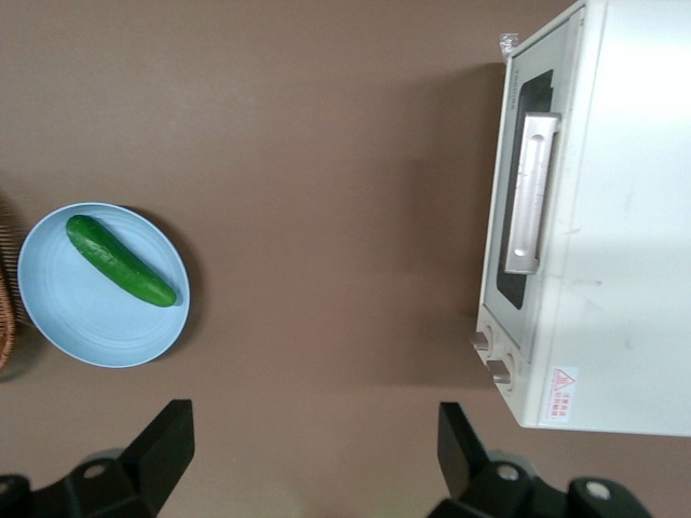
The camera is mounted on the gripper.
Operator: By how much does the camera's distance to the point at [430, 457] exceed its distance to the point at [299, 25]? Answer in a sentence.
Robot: It's 0.129 m deeper.
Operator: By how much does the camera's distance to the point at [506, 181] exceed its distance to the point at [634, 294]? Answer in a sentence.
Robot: It's 0.123 m deeper.
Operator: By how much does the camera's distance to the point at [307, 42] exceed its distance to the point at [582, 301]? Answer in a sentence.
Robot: It's 0.148 m deeper.
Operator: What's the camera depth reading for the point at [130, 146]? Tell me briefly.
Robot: Estimated at 0.519 m.
